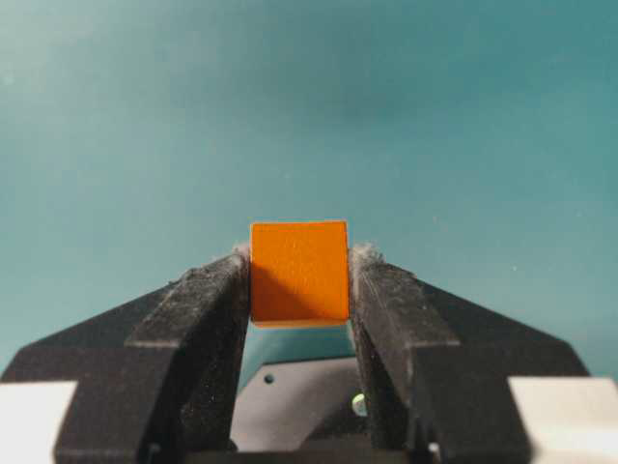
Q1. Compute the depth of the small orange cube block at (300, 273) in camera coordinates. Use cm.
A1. Roughly 13.9 centimeters from the viewpoint.

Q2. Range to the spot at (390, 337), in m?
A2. About 0.107 meters from the camera.

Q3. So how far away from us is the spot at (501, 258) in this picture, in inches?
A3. It's about 12.6 inches away.

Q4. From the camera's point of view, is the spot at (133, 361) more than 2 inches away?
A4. Yes

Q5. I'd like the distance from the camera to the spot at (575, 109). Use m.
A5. I'd estimate 0.319 meters.

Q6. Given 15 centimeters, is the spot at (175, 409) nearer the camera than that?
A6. Yes

